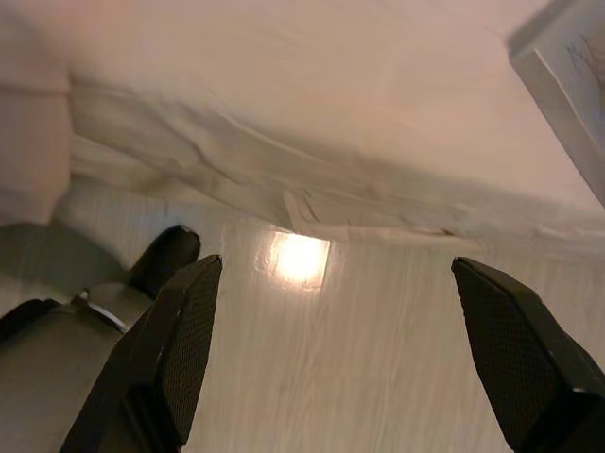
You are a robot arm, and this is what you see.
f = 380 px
Tell me the distance from the viewpoint to point (531, 293).
About 8.5cm
Range to point (572, 424)?
About 6.7cm
Quick check: how far is point (376, 173) from point (351, 361)?
About 56.2cm
